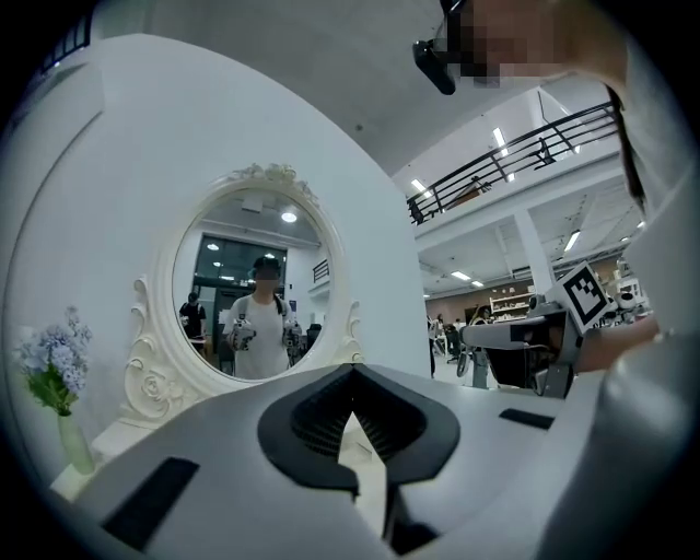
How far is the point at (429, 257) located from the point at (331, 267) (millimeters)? Best guess: 3490 mm.
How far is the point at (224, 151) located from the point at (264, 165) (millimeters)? Best guess: 163 mm.
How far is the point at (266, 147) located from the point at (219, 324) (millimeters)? Best guess: 644 mm.
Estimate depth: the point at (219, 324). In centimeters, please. Roughly 34 cm from the viewpoint.
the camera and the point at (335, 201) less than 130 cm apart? Yes.
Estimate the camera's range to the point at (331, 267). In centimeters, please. It's roughly 56 cm from the lens.
